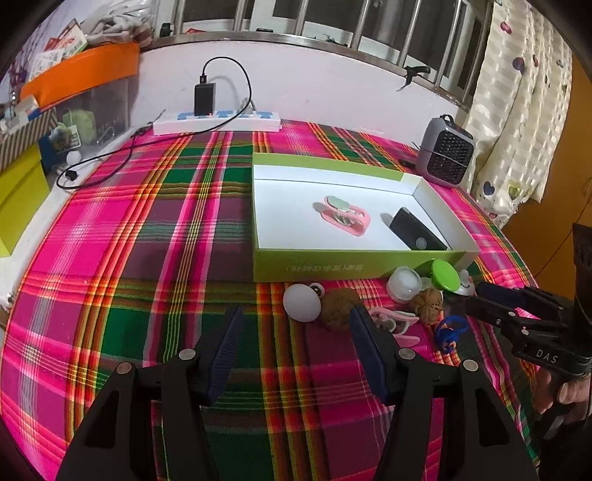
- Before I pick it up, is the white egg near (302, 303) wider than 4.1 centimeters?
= No.
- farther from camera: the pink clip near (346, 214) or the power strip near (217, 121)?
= power strip
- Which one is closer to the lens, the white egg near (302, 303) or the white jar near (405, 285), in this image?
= white egg
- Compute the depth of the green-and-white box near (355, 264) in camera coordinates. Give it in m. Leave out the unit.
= 0.166
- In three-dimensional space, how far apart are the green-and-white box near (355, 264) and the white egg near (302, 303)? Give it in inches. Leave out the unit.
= 2.2
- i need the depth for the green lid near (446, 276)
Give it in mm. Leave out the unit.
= 162
